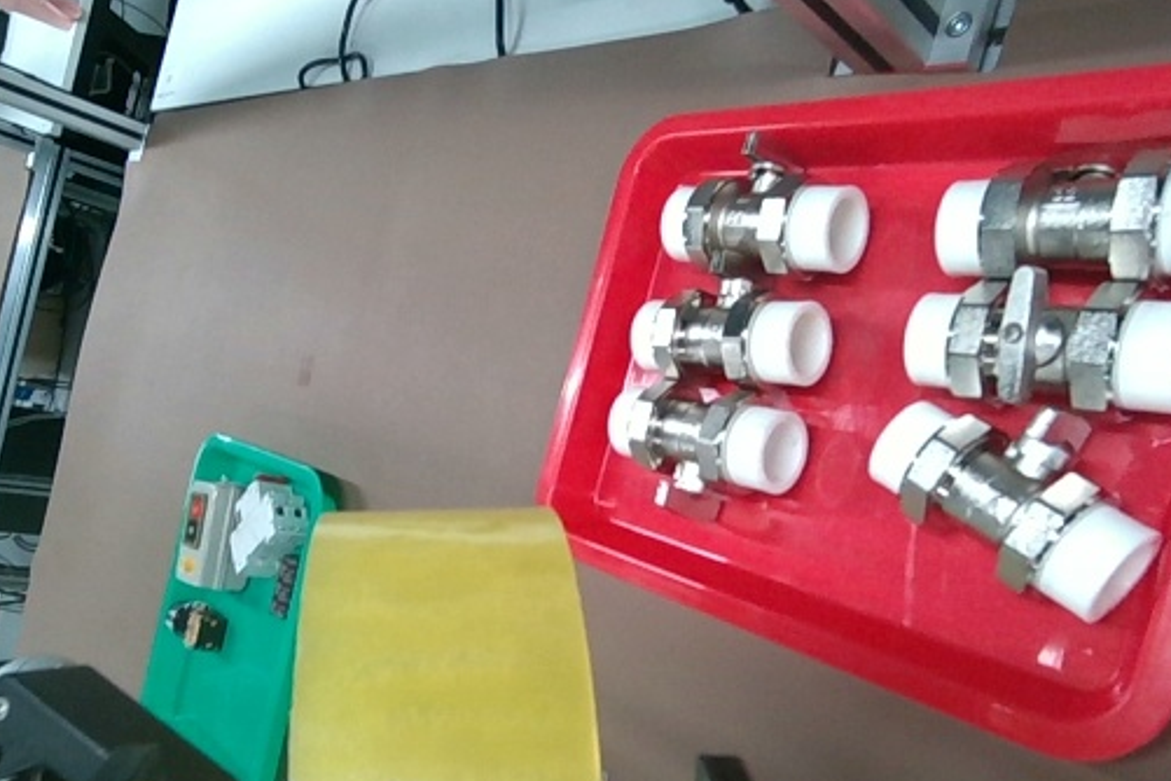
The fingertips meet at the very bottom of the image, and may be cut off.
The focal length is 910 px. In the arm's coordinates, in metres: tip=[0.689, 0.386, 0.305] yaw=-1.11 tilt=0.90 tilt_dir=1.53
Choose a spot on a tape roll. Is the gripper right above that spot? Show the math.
Tape roll: pixel (442, 716)
Where the gripper would land: (1003, 722)
Gap right in the picture ≈ 0.021 m, after correcting for the viewing angle (in raw pixels, the point is left of the landing spot)
Gap up in the picture ≈ 0.012 m
Picture right, in the arm's axes = (cos(yaw), sin(yaw)) = (cos(-1.11), sin(-1.11)) = (0.445, -0.896)
Picture up, in the arm's axes = (-sin(yaw), cos(yaw)) = (0.896, 0.445)
Move = gap right × picture right + gap up × picture up = 0.021 × (0.445, -0.896) + 0.012 × (0.896, 0.445) = (0.020, -0.013) m
New position = tip + move = (0.689, 0.386) + (0.020, -0.013) = (0.709, 0.373) m
Distance to move = √(0.020² + (-0.013)²) = 0.024 m
Lined up (within 0.02 m)? 0.024 ≥ 0.02, so no
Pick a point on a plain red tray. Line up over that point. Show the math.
Plain red tray: pixel (816, 569)
Where the gripper would land: (1003, 722)
Gap right in the picture ≈ -0.081 m
Gap up in the picture ≈ 0.070 m
Picture right, in the arm's axes = (cos(yaw), sin(yaw)) = (cos(-1.11), sin(-1.11)) = (0.445, -0.896)
Picture up, in the arm's axes = (-sin(yaw), cos(yaw)) = (0.896, 0.445)
Move = gap right × picture right + gap up × picture up = -0.081 × (0.445, -0.896) + 0.070 × (0.896, 0.445) = (0.027, 0.104) m
New position = tip + move = (0.689, 0.386) + (0.027, 0.104) = (0.716, 0.490) m
Distance to move = √(0.027² + 0.104²) = 0.107 m
Already lined up (within 0.02 m)? 0.107 ≥ 0.02, so no
